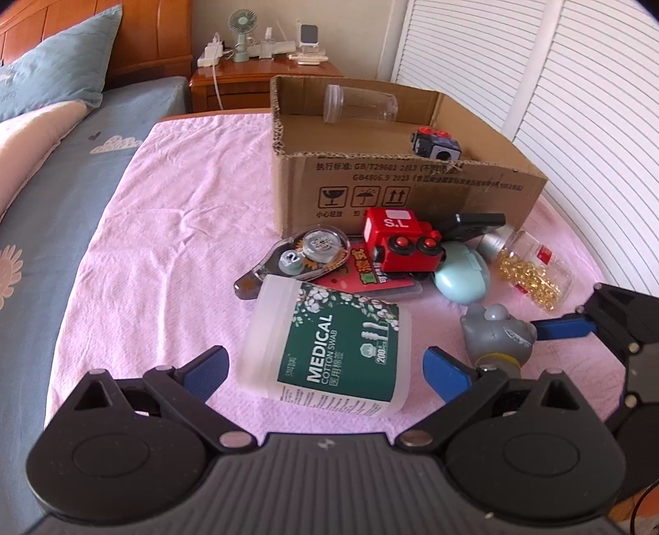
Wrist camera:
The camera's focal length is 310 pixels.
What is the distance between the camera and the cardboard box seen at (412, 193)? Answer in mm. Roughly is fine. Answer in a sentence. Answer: The distance between the lens and the cardboard box seen at (412, 193) is 221 millimetres.
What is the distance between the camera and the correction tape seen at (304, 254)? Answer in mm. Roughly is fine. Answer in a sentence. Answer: The distance between the lens and the correction tape seen at (304, 254) is 208 millimetres.
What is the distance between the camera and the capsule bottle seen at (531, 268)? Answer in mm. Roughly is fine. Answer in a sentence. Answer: The distance between the lens and the capsule bottle seen at (531, 268) is 213 millimetres.
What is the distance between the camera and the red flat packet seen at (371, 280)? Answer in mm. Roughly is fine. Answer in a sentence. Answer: The distance between the lens and the red flat packet seen at (371, 280) is 213 millimetres.
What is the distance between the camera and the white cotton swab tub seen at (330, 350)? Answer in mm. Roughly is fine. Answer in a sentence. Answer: The distance between the lens and the white cotton swab tub seen at (330, 350) is 141 millimetres.
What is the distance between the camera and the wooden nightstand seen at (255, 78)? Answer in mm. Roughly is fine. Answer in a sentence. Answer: The distance between the lens and the wooden nightstand seen at (255, 78) is 741 millimetres.
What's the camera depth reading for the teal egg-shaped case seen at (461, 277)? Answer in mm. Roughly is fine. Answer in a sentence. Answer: The depth of the teal egg-shaped case seen at (461, 277) is 213 millimetres.
